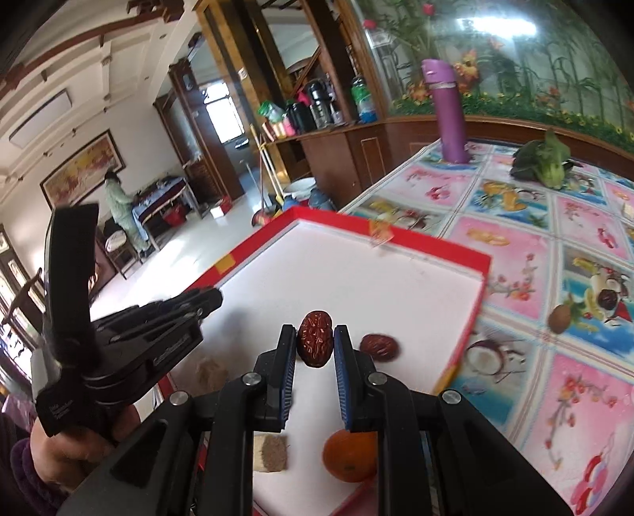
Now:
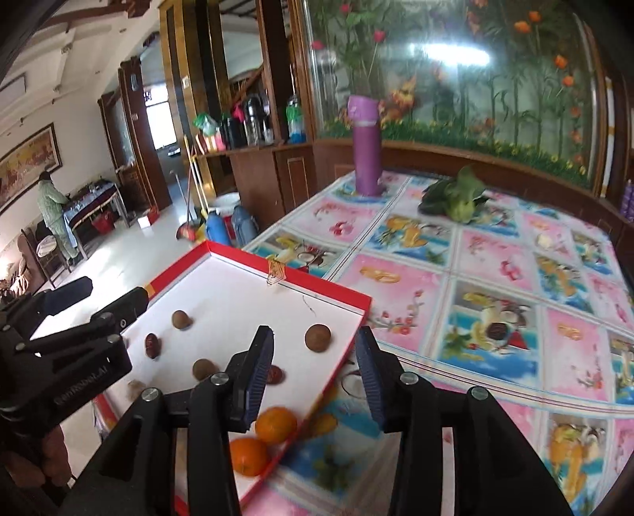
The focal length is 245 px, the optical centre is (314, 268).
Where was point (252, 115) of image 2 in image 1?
[317, 99]
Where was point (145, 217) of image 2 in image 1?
[217, 208]
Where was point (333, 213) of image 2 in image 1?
[426, 179]
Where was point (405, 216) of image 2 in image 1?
[499, 181]
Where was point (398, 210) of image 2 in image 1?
[490, 175]
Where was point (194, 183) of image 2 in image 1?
[266, 171]
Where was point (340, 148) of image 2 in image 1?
[413, 125]
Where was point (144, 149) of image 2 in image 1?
[210, 143]
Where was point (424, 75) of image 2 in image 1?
[482, 46]
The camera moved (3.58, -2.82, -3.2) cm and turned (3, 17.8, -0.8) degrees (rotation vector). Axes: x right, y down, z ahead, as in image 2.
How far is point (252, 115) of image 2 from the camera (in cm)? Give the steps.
Match in image 1: (317, 99)
Lens distortion: too large to triangulate
Estimated depth: about 151.9 cm
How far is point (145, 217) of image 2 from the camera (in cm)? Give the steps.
Match in image 1: (217, 208)
Lens distortion: too large to triangulate
Estimated depth: about 263.8 cm
